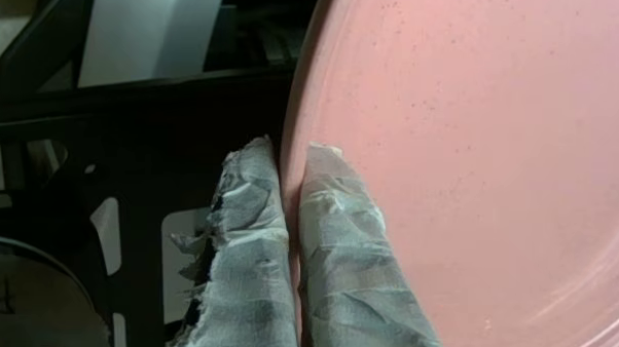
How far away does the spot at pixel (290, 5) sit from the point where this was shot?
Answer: Roughly 55.2 centimetres from the viewpoint.
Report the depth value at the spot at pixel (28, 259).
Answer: Looks like 19.9 centimetres.
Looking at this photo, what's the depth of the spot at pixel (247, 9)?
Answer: The camera is 53.3 centimetres from the spot at pixel (247, 9).
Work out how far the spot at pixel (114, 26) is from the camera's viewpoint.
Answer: It's about 42.5 centimetres away.
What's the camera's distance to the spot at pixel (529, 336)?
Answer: Maybe 20.9 centimetres.
